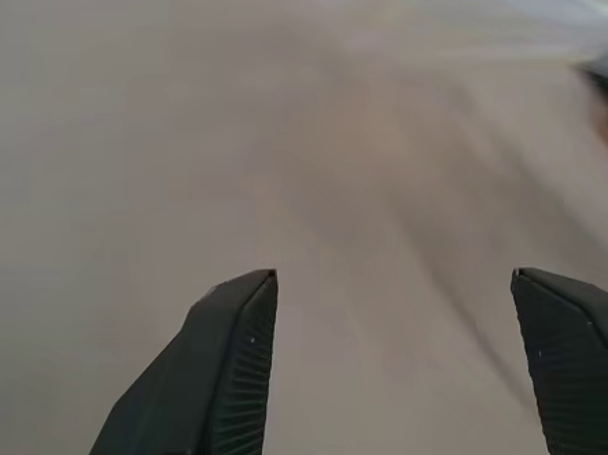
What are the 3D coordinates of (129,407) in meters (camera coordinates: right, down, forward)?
(-0.020, 0.021, 0.064)

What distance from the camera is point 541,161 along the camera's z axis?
1.095 ft

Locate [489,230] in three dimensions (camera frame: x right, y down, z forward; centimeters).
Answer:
(9.8, 0.2, 27.8)

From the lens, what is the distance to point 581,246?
11.56 inches

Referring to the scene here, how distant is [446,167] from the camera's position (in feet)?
0.986

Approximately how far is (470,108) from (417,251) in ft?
0.460

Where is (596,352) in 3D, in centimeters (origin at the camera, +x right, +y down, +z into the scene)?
(3.8, 1.6, 6.7)

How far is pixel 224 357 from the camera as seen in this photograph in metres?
0.069

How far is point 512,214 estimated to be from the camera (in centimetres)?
29.3

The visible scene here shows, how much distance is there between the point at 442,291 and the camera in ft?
0.784

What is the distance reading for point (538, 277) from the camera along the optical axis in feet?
0.297

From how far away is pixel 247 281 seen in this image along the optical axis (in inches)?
3.55

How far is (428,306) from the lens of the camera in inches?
9.09
